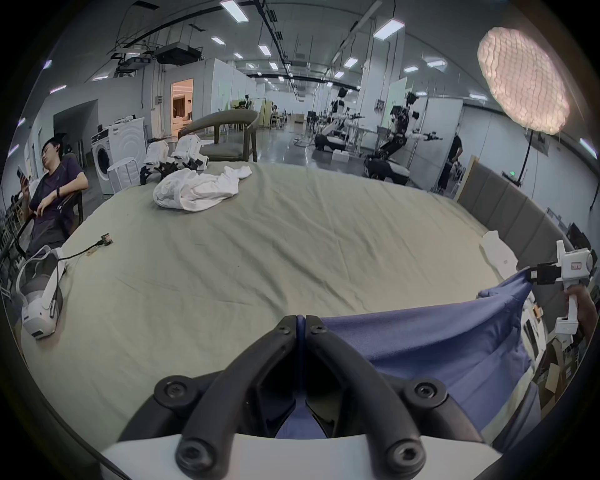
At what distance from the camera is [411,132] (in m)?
1.874

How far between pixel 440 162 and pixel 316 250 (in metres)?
3.032

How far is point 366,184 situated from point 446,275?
566 mm

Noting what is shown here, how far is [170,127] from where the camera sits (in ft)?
15.048

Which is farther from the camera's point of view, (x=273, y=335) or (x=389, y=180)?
(x=389, y=180)

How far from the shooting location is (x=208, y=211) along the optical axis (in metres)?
0.442

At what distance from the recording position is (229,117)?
1241 millimetres

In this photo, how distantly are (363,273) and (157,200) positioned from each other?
0.592m

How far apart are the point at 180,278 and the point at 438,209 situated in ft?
3.525

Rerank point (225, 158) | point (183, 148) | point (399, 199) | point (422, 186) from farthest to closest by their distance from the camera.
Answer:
1. point (422, 186)
2. point (225, 158)
3. point (399, 199)
4. point (183, 148)

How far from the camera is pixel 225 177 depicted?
0.561 m

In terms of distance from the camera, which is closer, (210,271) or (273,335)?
(273,335)

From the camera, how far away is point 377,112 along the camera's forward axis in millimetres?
4218

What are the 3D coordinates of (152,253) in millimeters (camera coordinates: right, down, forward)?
(-320, 29, 295)

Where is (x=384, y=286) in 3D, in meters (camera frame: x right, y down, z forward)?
(0.169, 0.092, 0.321)

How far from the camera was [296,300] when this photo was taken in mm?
277

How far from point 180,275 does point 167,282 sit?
0.028 m

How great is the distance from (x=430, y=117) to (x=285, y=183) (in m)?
3.418

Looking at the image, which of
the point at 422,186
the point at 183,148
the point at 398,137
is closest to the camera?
the point at 183,148

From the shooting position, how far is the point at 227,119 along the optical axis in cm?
124.1

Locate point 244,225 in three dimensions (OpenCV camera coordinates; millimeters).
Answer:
(-135, -37, 415)

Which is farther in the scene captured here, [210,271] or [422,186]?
[422,186]

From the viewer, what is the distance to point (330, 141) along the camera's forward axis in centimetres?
340.4
